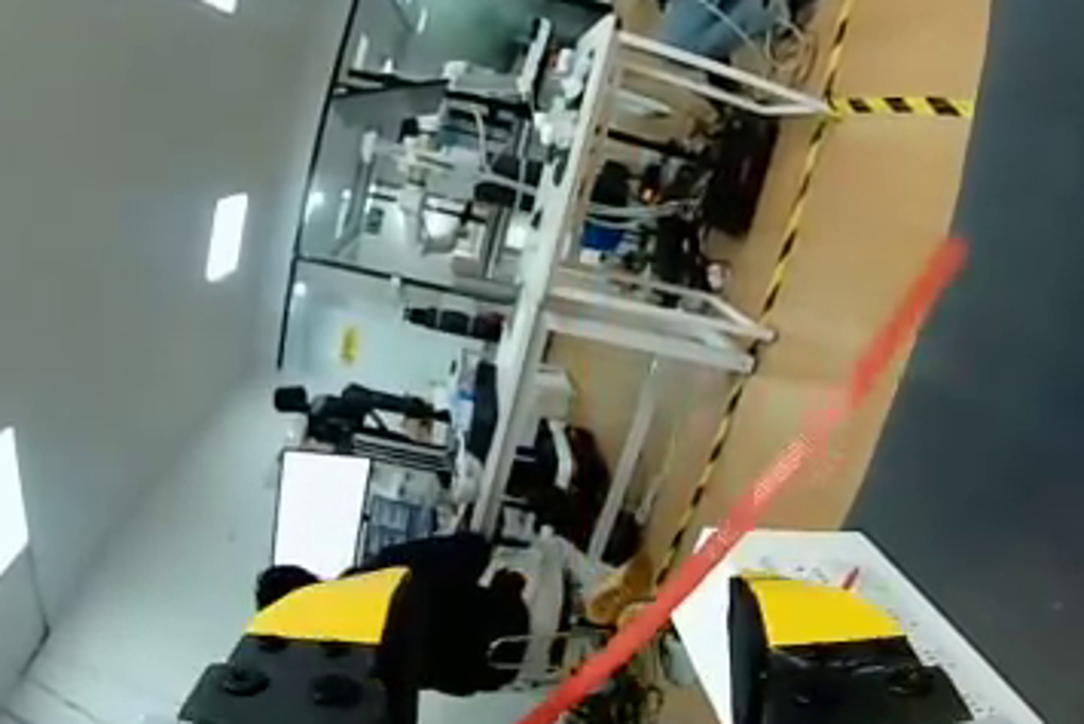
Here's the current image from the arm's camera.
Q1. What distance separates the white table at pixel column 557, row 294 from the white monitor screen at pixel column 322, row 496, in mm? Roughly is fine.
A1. roughly 1279 mm

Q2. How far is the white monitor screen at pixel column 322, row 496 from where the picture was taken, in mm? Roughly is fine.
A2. roughly 2226 mm

